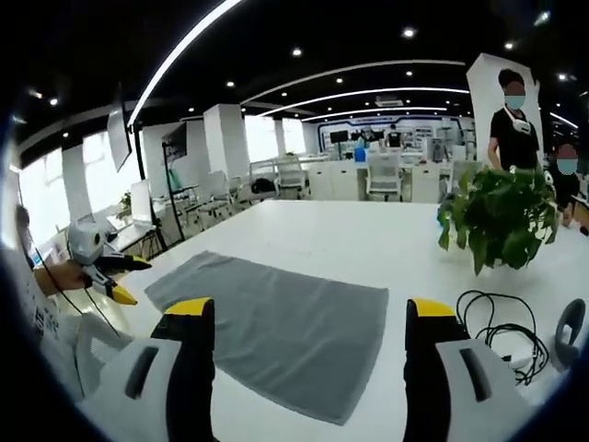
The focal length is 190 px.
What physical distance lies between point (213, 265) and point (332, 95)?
5628mm

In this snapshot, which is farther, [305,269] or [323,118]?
[323,118]

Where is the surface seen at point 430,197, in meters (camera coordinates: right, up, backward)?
(1.730, 0.253, -2.299)

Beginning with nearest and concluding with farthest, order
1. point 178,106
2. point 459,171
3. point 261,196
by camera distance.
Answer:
point 459,171 → point 261,196 → point 178,106

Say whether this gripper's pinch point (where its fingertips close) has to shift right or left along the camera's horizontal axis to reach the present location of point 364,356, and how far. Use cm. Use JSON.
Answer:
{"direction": "right", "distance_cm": 9.7}

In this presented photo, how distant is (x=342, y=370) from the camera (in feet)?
0.838

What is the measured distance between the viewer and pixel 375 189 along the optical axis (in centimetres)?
265.9

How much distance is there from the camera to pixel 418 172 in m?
2.296

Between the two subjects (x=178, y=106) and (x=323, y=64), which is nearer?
(x=323, y=64)

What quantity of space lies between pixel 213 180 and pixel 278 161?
1409 millimetres

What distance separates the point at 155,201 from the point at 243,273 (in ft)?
10.083

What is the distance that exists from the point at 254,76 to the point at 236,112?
4.634 feet

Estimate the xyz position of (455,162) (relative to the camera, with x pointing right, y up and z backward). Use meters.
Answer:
(1.950, 0.692, -1.921)

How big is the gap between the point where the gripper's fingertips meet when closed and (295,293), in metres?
0.376

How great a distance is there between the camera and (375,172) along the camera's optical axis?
267.7 cm

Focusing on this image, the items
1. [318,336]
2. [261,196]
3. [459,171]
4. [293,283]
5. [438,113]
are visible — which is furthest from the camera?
[438,113]

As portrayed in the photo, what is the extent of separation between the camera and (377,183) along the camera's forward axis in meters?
2.653

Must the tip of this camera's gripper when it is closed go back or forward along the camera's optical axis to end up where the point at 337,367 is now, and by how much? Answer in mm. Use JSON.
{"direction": "forward", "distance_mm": 135}

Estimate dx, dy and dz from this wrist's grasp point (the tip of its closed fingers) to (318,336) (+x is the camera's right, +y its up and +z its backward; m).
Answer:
(0.017, -0.187, -0.211)

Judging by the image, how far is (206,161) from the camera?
15.876 feet

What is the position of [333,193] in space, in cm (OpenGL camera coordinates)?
(45.1, 34.4, -302.7)

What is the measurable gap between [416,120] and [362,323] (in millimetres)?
7024

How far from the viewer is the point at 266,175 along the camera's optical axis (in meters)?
3.316

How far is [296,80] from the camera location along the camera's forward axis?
370.1cm

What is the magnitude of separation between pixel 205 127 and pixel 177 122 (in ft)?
3.338

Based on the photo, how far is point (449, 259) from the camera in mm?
476

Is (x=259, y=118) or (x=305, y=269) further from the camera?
(x=259, y=118)
